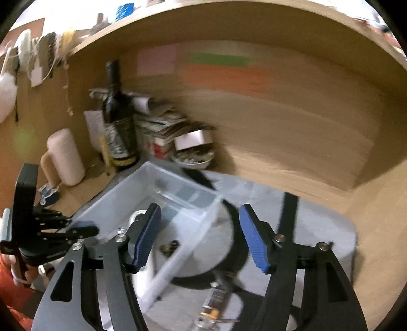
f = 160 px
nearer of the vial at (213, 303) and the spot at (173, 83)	the vial at (213, 303)
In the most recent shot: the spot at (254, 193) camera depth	34.3 centimetres
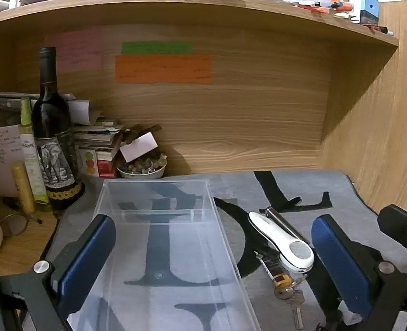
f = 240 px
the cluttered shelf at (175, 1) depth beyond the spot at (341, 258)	15.6 centimetres
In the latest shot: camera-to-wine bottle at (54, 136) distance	30.1 centimetres
